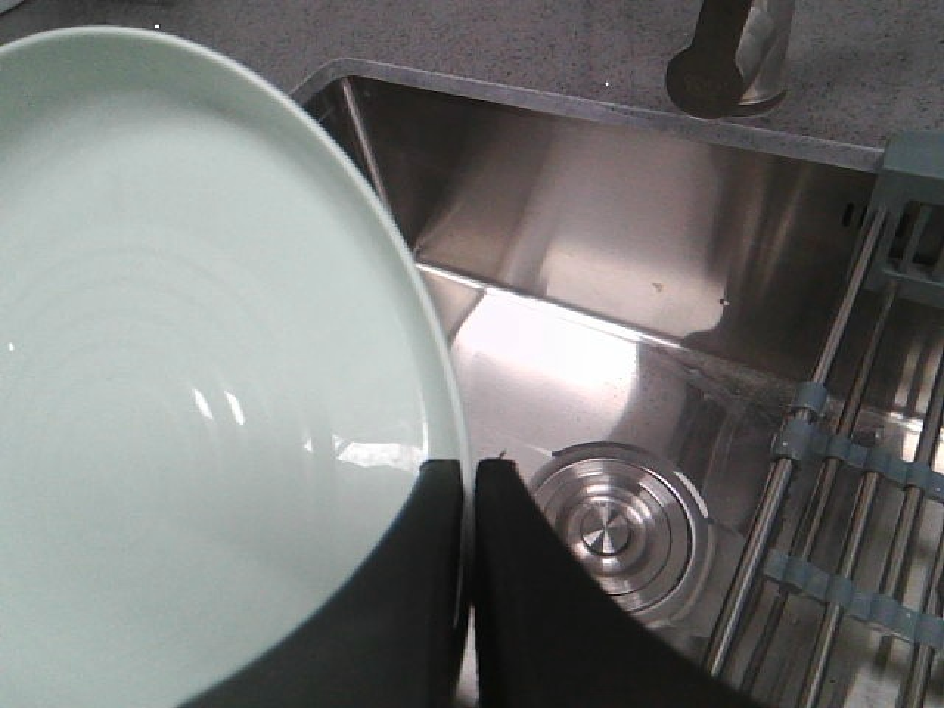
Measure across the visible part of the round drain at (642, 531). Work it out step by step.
Actual span ≈ 12.8 cm
Edges: (570, 448), (694, 590)
Apparent span = √((694 − 570)² + (590 − 448)²) = 189 px
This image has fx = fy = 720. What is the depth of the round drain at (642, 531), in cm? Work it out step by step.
Depth = focal length × actual span ÷ apparent span = 720 × 12.8 ÷ 189 = 48.8 cm
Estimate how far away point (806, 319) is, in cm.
49.2
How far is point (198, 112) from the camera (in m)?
0.159
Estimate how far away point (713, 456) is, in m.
0.522
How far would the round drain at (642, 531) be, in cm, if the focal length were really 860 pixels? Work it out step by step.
Depth = focal length × actual span ÷ apparent span = 860 × 12.8 ÷ 189 = 58.2 cm
